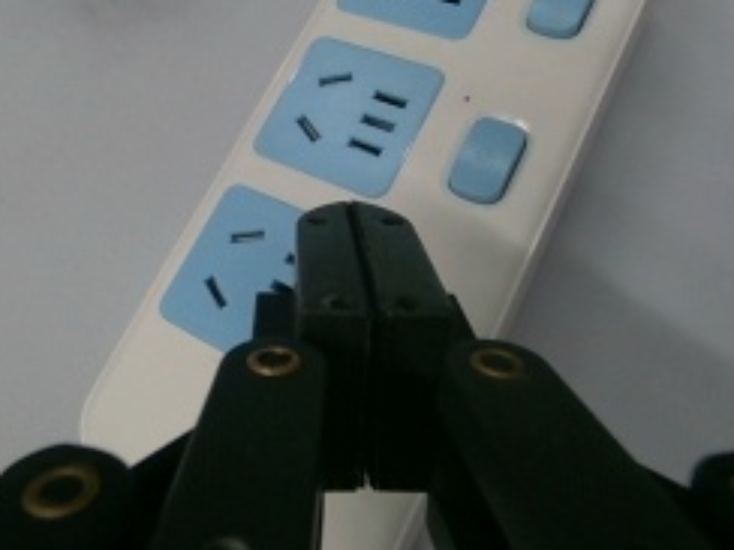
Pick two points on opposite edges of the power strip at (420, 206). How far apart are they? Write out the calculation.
Physical span ≈ 7.1 cm
Edges: (255, 109), (530, 271)
Span in pixels = √((530 − 255)² + (271 − 109)²) = 319 px
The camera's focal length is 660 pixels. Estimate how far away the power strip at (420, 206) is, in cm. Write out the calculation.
Distance from the camera = focal length × physical span / span in pixels = 660 × 7.1 / 319 = 14.7 cm
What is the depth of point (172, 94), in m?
0.199
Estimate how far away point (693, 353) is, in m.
0.135
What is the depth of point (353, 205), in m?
0.107
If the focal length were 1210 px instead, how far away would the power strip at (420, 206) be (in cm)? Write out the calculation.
Distance from the camera = focal length × physical span / span in pixels = 1210 × 7.1 / 319 = 26.9 cm
